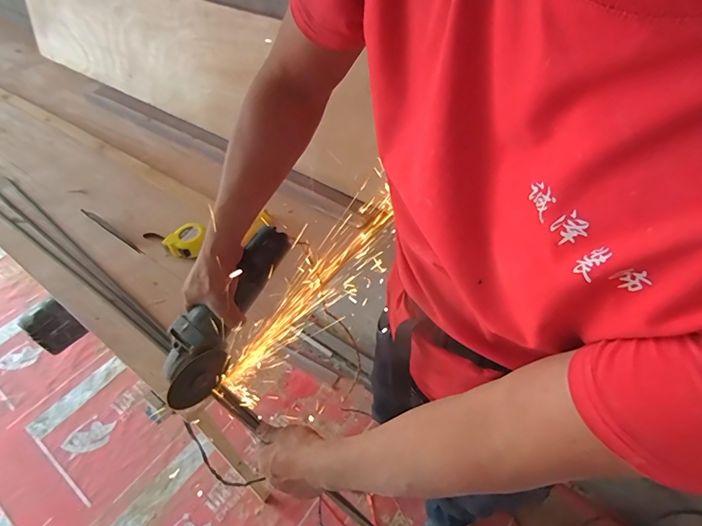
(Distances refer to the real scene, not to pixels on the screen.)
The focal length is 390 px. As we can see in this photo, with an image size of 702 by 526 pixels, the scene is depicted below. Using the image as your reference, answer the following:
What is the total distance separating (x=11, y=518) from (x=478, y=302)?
1.58 metres

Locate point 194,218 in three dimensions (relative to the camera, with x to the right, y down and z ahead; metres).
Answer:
(-0.331, -0.094, 0.841)

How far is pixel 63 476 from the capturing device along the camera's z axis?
1268 millimetres

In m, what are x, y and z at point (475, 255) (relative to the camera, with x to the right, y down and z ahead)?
(0.085, -0.005, 0.267)

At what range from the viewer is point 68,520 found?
1.19 metres

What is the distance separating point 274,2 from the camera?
31.14 inches

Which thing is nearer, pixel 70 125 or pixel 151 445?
pixel 70 125

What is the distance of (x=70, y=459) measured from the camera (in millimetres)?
1302

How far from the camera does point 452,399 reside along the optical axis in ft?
1.12

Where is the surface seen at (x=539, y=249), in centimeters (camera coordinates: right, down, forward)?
(10.7, -0.8, 22.2)

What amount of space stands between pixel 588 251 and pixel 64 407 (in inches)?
68.85

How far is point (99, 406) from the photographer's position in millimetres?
1427

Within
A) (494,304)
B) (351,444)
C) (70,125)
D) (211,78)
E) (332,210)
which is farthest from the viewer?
(70,125)

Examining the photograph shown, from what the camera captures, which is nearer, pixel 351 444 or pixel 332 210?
pixel 351 444

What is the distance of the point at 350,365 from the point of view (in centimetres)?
153.1

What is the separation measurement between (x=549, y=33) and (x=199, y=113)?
3.503 ft

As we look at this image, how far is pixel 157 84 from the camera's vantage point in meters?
1.13

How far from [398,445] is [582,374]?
0.18 m

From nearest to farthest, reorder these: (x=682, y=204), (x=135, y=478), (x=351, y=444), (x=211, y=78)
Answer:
(x=682, y=204)
(x=351, y=444)
(x=211, y=78)
(x=135, y=478)

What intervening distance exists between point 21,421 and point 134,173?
106.3 cm

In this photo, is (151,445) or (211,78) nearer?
(211,78)

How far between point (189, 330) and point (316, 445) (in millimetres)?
235

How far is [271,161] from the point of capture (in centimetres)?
46.3
